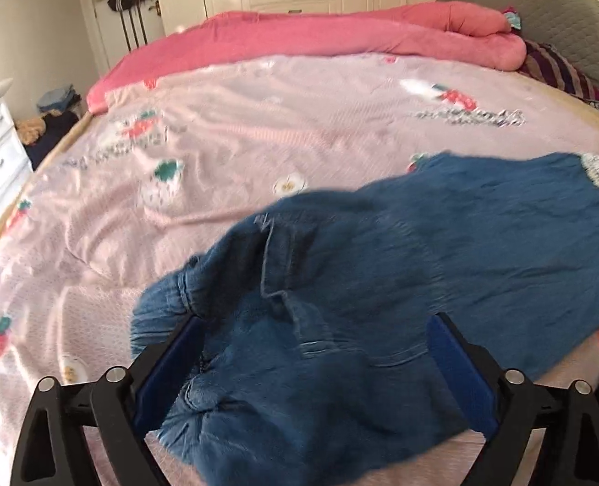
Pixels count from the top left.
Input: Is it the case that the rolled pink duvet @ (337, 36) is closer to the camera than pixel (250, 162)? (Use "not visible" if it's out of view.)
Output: Nope.
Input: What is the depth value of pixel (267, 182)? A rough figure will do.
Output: 28 cm.
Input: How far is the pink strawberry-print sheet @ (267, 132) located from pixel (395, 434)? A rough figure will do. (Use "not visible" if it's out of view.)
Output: 34 cm.
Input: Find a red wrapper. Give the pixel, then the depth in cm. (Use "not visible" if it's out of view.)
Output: not visible
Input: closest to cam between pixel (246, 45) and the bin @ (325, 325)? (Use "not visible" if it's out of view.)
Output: not visible
